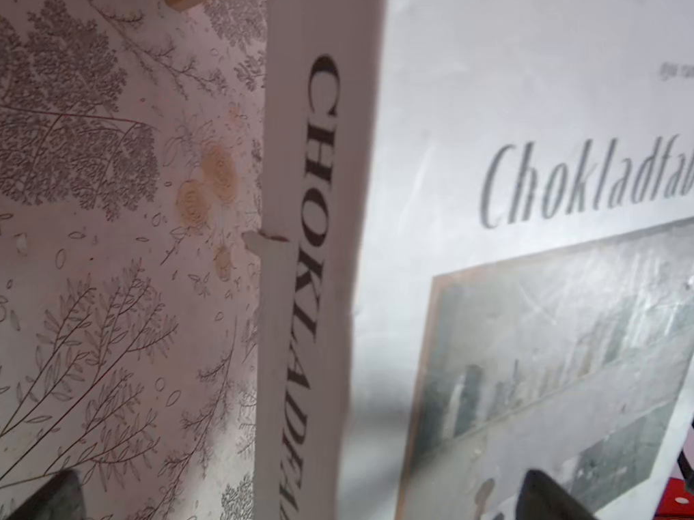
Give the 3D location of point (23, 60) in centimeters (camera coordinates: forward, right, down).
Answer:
(16.1, -12.5, -7.2)

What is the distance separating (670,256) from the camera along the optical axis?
140mm

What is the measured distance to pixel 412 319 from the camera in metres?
0.08

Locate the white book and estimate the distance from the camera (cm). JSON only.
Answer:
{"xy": [553, 13], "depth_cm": 7.7}

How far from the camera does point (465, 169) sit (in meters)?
0.08

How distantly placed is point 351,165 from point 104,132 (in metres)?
0.17

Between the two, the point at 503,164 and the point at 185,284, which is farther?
the point at 185,284

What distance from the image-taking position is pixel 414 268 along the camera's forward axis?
7.9 centimetres

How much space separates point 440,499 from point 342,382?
1.97 inches

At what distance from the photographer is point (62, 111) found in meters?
0.17

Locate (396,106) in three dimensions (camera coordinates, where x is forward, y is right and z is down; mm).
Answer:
(65, 7, -20)

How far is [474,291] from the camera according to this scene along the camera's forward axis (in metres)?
0.09

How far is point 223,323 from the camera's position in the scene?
0.27 m

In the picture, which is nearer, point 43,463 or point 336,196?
point 336,196

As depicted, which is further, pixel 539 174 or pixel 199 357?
pixel 199 357

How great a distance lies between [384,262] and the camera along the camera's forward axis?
74 mm

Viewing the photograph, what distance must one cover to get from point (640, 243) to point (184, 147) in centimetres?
21.7

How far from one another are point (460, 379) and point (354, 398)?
0.03m
